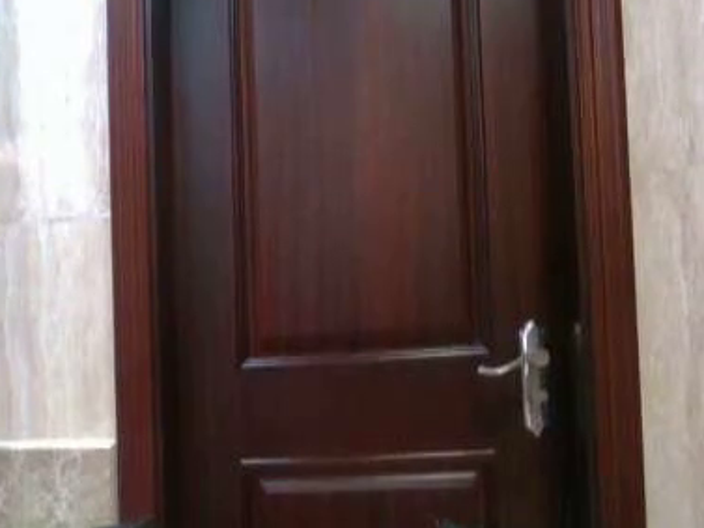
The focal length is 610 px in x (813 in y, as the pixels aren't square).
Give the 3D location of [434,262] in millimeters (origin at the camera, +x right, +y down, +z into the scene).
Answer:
(136, 0, 1088)

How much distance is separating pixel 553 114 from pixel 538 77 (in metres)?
0.06

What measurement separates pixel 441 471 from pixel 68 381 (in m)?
0.65

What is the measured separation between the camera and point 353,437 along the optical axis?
105.4cm

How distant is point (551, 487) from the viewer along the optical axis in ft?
3.45

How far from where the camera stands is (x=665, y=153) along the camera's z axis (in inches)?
40.08

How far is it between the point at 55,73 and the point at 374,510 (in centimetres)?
80.3

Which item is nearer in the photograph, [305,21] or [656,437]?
[656,437]

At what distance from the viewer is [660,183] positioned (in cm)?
101.2

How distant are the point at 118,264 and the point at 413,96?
553mm

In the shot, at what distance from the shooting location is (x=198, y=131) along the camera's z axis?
109.6 centimetres

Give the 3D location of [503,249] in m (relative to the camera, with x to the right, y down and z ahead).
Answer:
(0.251, -0.016, 1.093)

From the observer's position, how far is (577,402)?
1.02 m

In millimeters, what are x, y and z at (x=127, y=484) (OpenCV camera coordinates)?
(-360, 265, 919)

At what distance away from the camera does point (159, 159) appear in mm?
1017

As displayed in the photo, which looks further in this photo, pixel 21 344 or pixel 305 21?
pixel 305 21

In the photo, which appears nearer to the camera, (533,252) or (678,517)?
(678,517)

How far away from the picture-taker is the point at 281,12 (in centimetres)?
112.4

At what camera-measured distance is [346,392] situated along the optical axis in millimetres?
1062

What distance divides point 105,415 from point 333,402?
388 millimetres

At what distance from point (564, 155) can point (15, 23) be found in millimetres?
968
